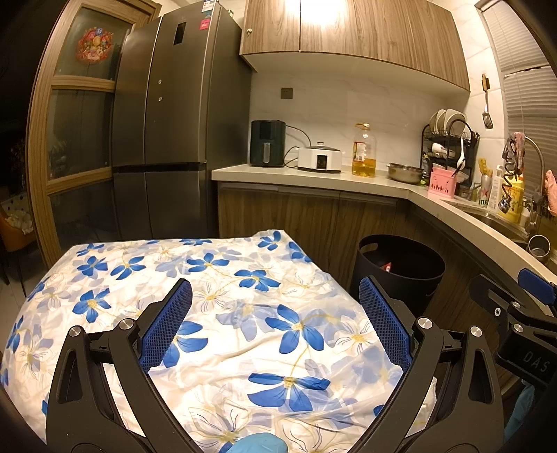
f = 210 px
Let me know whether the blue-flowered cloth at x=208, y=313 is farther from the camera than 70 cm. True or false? false
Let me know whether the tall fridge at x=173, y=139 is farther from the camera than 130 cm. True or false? false
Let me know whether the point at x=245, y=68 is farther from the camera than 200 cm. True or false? false
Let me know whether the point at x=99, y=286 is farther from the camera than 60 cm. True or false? false
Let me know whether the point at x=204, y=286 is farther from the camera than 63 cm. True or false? false
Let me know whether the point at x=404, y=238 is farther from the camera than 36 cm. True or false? true
